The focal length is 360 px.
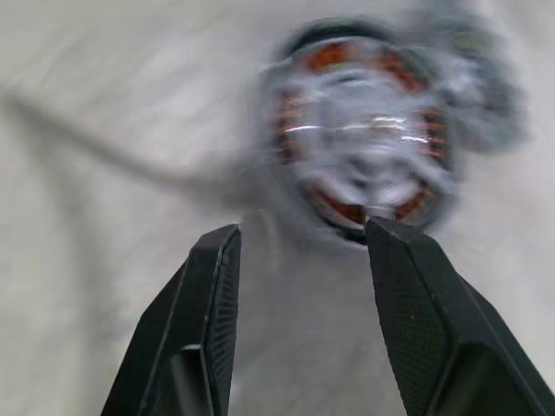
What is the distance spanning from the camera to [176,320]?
0.064 m

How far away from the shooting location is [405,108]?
0.429 feet

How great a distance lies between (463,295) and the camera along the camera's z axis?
0.212ft

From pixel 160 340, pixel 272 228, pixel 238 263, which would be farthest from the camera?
pixel 272 228

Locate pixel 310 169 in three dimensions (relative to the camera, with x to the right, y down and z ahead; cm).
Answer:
(1.1, -1.2, 11.6)

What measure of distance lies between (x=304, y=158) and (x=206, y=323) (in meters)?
0.068

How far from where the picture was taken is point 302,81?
123 millimetres

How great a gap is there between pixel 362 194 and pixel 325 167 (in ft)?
0.050

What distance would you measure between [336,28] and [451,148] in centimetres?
6.4

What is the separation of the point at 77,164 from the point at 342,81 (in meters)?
0.091

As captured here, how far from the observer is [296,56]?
125mm

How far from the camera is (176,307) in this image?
0.216ft

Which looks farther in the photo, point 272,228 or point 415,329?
point 272,228

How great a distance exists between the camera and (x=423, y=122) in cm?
13.2

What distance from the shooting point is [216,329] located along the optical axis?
2.64 inches

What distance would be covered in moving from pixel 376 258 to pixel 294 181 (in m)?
0.038

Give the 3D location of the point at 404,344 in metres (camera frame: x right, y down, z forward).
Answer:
(0.026, 0.028, 0.074)

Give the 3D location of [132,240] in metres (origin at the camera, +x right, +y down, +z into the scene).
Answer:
(-0.044, 0.010, 0.109)

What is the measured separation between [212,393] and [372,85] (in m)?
0.111

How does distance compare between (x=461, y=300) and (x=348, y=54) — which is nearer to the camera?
(x=461, y=300)

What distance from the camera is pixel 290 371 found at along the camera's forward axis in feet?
0.317

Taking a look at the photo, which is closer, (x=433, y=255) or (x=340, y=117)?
(x=433, y=255)

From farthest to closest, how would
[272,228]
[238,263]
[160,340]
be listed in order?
1. [272,228]
2. [238,263]
3. [160,340]
